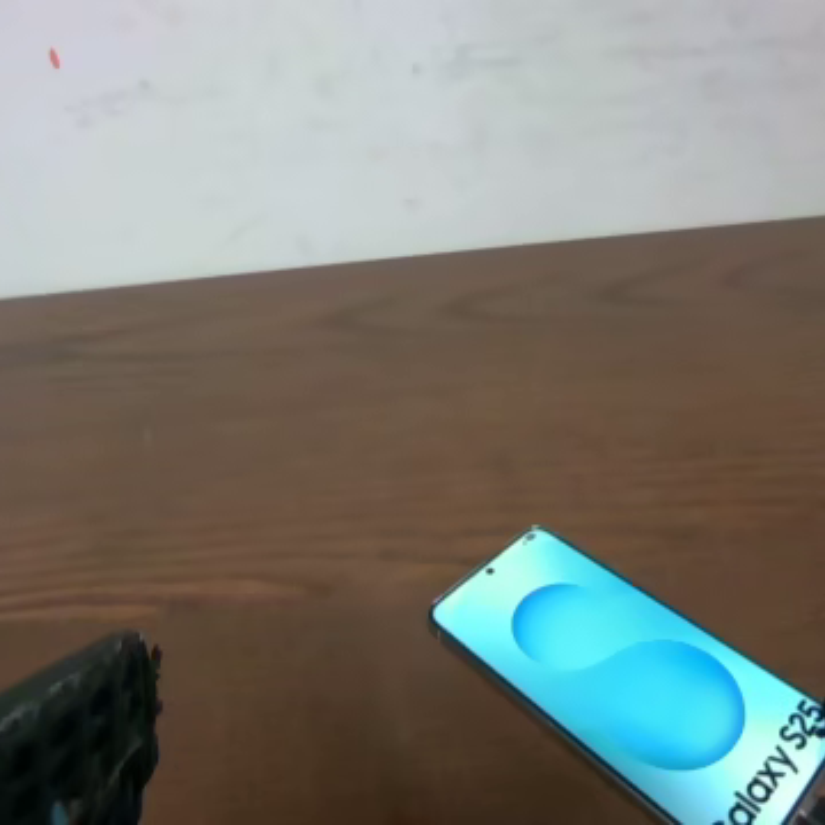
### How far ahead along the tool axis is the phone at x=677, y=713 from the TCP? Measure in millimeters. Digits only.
114

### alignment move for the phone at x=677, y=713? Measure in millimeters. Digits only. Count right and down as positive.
+64, +133

